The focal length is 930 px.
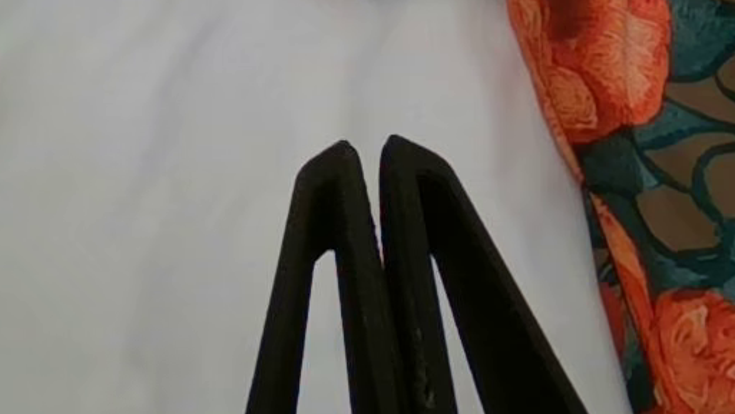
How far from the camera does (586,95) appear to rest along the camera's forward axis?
1.092 feet

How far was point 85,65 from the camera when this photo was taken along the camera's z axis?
0.350 m

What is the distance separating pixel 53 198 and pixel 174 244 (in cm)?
4.9

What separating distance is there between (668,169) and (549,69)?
0.180ft

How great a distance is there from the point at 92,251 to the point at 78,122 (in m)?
0.054

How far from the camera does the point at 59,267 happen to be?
1.023 feet

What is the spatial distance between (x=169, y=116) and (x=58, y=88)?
0.151 feet

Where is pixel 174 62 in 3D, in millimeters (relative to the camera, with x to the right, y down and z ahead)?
(-74, -55, 350)

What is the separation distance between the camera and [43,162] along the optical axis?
330mm

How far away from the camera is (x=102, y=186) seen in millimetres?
325

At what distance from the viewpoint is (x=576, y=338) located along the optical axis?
301mm

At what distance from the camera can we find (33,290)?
12.13 inches

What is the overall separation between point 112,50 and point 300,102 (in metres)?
0.077

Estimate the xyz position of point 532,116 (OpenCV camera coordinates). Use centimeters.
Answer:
(5.8, -3.2, 34.2)

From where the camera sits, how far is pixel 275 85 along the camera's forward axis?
1.135 ft

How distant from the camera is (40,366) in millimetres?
297

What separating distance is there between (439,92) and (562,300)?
0.090 metres

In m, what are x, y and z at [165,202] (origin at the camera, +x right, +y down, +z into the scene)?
(-0.071, -0.001, 0.323)
